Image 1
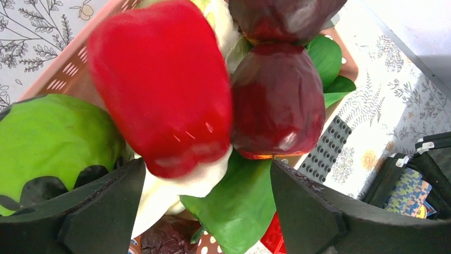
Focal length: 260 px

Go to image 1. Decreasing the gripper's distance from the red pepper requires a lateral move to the left.
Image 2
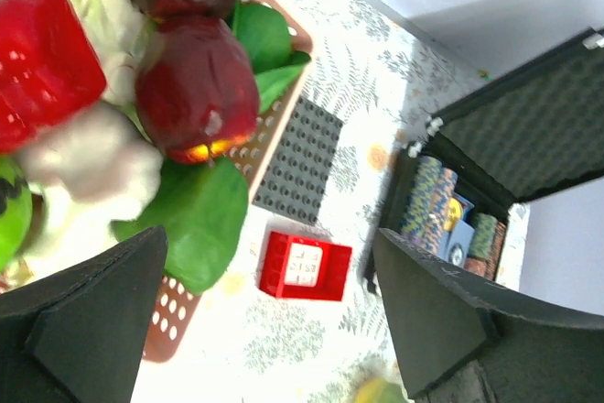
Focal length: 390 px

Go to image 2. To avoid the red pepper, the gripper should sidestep right.
